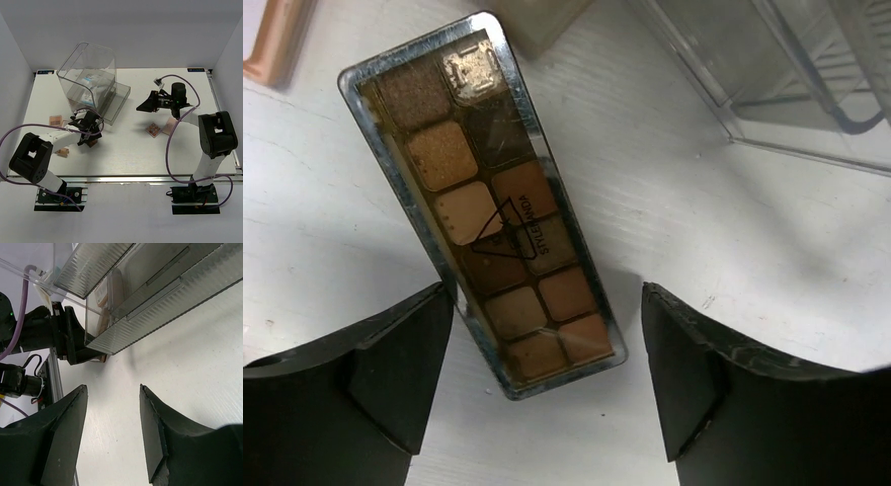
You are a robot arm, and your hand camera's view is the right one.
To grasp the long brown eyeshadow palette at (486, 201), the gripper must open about 5 centimeters.
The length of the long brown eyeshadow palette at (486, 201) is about 13 centimeters.
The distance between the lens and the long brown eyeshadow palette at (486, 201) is 13 centimeters.
